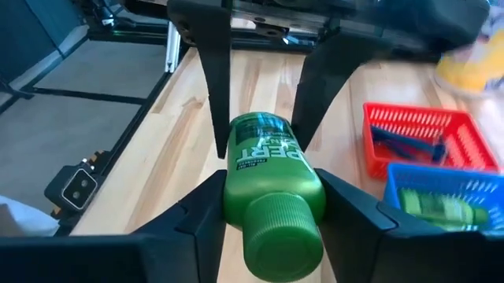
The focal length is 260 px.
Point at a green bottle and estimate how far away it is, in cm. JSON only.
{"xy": [273, 191], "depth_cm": 8.3}
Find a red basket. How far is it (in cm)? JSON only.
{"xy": [422, 123], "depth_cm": 40.1}
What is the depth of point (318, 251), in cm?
7.5
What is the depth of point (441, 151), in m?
0.375
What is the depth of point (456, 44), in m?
0.119
